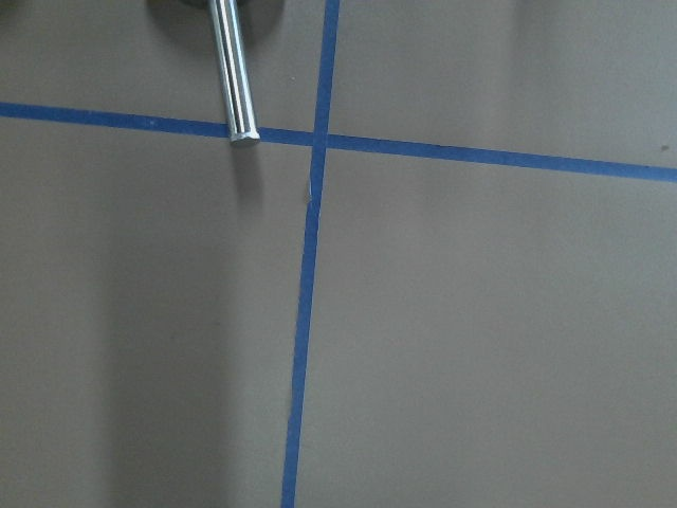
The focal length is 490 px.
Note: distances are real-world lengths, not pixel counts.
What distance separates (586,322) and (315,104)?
0.848ft

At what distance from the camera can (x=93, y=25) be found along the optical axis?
1.110ft

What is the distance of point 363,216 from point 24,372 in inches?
10.45

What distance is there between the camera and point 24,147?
34.0cm

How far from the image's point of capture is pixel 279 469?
14.19 inches

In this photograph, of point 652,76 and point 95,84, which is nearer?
point 95,84

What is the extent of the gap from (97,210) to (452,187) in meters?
0.254

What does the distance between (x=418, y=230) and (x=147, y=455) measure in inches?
10.08

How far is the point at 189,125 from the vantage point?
13.60 inches

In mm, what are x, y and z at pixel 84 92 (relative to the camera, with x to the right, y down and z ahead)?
(-178, -111, 340)

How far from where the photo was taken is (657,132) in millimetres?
366

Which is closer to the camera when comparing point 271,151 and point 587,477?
point 271,151

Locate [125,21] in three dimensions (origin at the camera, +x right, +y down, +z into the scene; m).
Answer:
(-0.149, -0.161, 0.340)

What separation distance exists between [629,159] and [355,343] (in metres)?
0.247

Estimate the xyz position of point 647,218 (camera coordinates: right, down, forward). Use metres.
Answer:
(0.232, -0.026, 0.368)

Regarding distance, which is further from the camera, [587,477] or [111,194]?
[587,477]

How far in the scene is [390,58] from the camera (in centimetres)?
35.1

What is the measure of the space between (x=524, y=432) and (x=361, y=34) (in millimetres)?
318

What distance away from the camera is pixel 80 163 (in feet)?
1.123

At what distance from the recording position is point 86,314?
1.139 ft

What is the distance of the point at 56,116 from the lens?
0.340 meters
